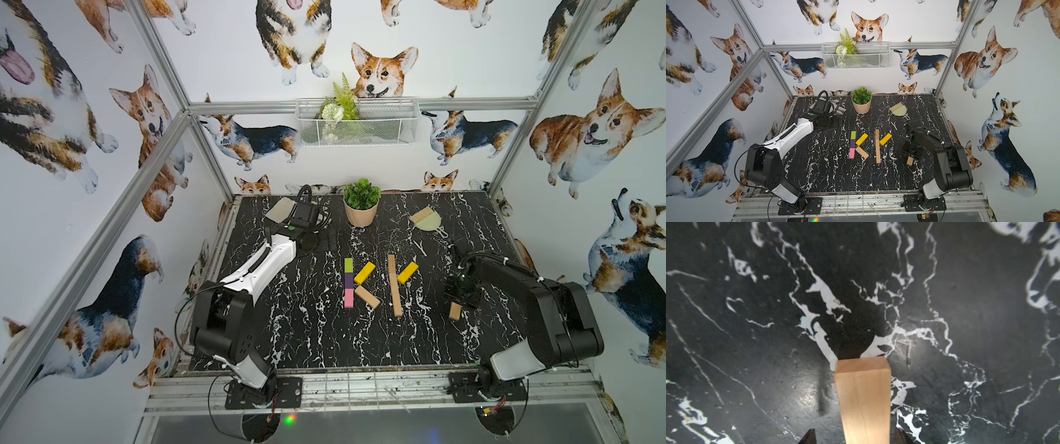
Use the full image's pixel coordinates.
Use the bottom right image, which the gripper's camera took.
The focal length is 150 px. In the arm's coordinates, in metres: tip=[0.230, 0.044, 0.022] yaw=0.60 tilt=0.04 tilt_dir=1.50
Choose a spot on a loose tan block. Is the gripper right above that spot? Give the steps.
Loose tan block: pixel (864, 415)
Going straight down, the gripper lands at: (857, 436)
Offset right in the picture ≈ 0.004 m
Offset up in the picture ≈ 0.019 m
Picture right, in the arm's axes = (cos(yaw), sin(yaw)) = (cos(0.60), sin(0.60)) = (0.825, 0.565)
Picture up, in the arm's axes = (-sin(yaw), cos(yaw)) = (-0.565, 0.825)
Move = offset right * picture right + offset up * picture up = 0.004 * (0.825, 0.565) + 0.019 * (-0.565, 0.825) = (-0.007, 0.018) m
Goal = tip + move = (0.230, 0.044) + (-0.007, 0.018) = (0.223, 0.062) m
Distance to move = sqrt((-0.007)^2 + 0.018^2) = 0.019 m
Lined up (within 0.02 m)? 0.019 < 0.02, so yes
